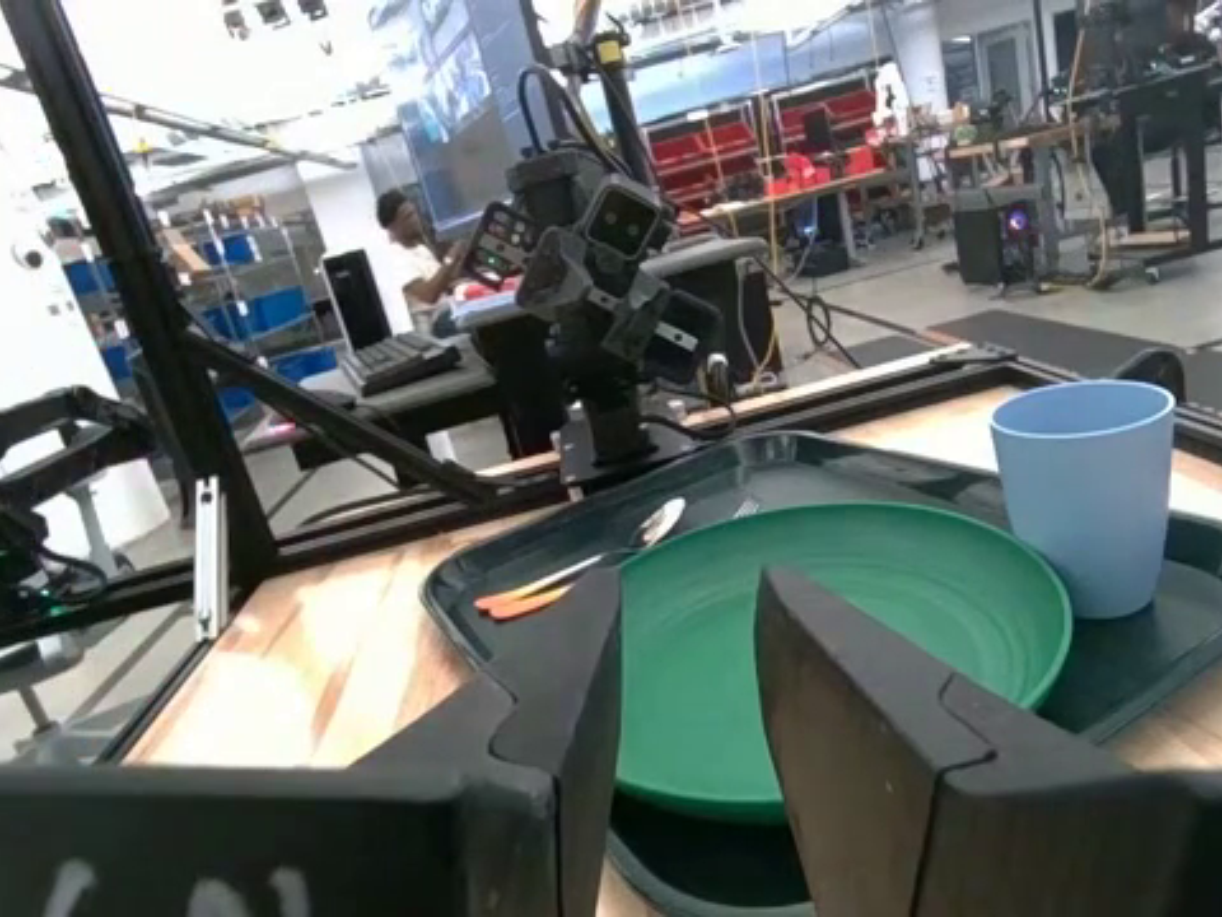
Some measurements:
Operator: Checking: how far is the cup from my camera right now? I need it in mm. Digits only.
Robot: 378
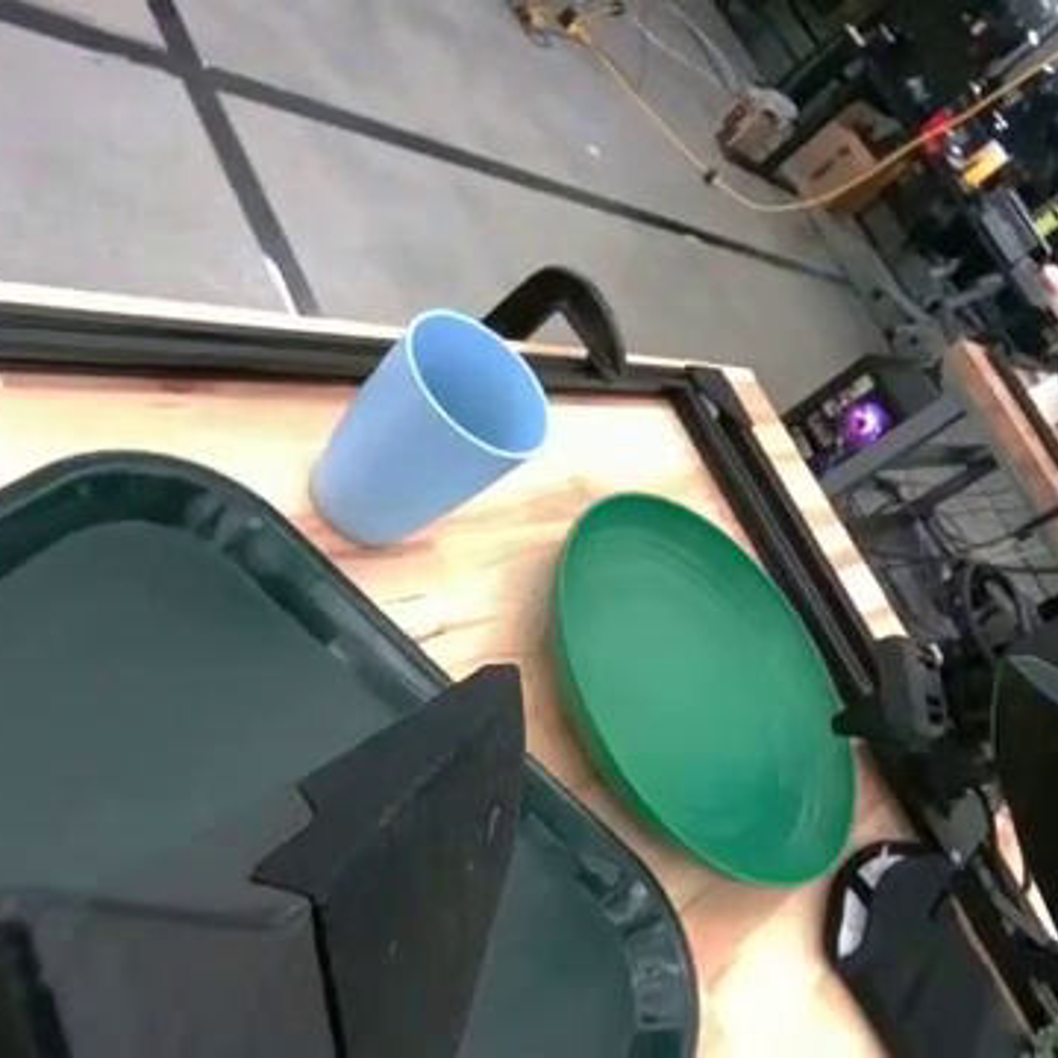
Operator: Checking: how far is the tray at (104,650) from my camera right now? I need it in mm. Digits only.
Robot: 346
